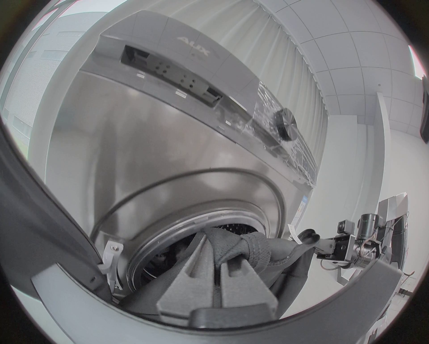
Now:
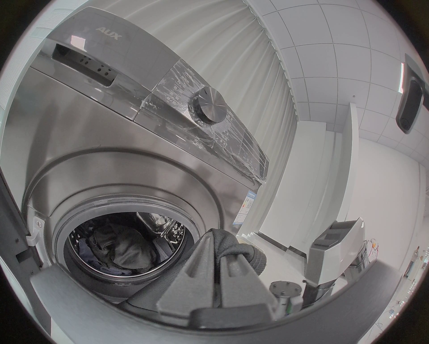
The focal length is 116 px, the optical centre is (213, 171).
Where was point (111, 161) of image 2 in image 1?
[213, 181]
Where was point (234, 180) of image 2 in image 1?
[296, 187]
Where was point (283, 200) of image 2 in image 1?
[318, 202]
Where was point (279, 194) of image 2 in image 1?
[314, 195]
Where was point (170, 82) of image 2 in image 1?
[260, 105]
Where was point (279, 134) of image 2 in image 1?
[312, 132]
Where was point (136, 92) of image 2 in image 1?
[238, 115]
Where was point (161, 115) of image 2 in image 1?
[257, 137]
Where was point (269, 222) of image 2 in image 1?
[304, 225]
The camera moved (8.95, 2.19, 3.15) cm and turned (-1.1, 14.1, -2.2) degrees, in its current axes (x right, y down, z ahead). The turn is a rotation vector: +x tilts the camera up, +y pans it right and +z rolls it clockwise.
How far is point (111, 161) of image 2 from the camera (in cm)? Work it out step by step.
Match in image 1: (213, 181)
Lens distortion: too large to triangulate
Depth by eye: about 11.4 cm
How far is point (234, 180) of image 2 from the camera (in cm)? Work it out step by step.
Match in image 1: (296, 187)
Lens distortion: too large to triangulate
Depth by eye: about 26.3 cm
